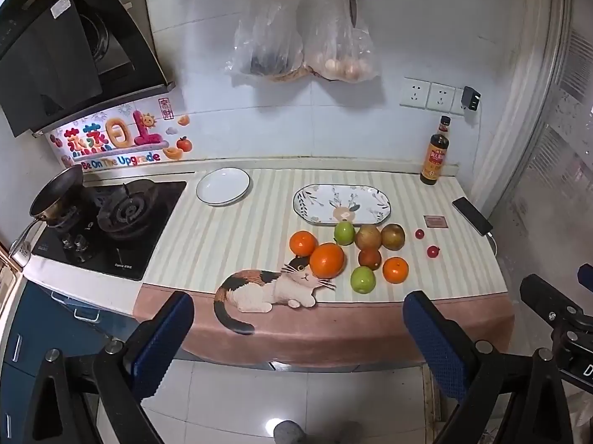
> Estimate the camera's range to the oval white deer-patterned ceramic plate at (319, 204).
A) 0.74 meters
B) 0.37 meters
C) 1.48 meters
A
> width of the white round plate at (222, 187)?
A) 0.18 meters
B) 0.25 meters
A
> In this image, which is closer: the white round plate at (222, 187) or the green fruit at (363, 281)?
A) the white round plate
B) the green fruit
B
